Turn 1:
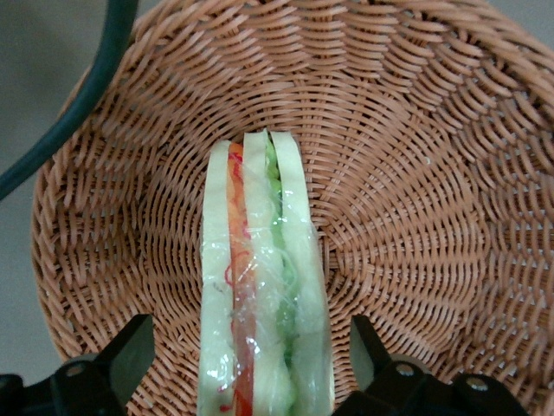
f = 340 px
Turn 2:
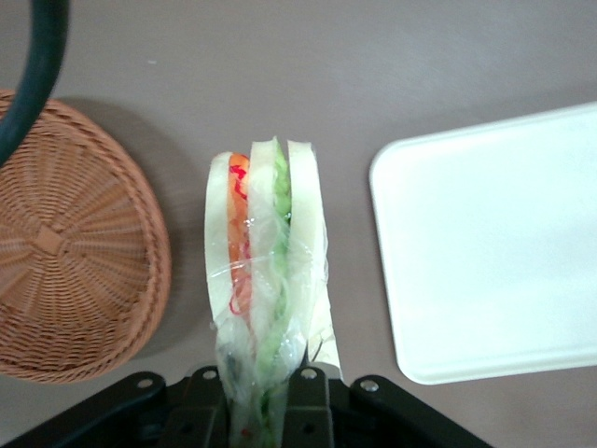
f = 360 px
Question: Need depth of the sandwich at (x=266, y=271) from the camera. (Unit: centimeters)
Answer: ~13.0 cm

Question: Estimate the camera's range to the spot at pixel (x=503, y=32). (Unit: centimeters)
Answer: ~32.3 cm

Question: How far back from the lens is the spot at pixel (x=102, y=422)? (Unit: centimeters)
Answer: ~9.4 cm

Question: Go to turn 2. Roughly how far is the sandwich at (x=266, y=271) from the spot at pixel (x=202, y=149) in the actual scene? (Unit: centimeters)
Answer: ~26.9 cm

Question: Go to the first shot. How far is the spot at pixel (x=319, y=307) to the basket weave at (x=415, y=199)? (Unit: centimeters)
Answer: ~9.7 cm

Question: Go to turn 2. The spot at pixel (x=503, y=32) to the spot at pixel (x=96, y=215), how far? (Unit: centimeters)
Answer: ~42.8 cm

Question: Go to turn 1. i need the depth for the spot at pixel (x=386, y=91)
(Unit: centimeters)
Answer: ~18.6 cm

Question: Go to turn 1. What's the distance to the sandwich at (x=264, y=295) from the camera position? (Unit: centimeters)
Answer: ~13.0 cm

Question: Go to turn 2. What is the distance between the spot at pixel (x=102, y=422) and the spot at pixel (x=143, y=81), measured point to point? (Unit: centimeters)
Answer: ~34.1 cm

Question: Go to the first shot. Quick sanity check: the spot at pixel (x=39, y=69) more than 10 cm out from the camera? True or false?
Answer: True

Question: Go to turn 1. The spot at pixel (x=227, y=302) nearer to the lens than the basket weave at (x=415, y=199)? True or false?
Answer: True

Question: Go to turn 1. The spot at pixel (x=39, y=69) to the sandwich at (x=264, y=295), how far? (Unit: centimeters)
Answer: ~21.5 cm

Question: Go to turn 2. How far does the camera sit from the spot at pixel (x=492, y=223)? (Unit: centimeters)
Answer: ~36.1 cm

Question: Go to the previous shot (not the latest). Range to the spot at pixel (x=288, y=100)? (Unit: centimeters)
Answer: ~19.3 cm

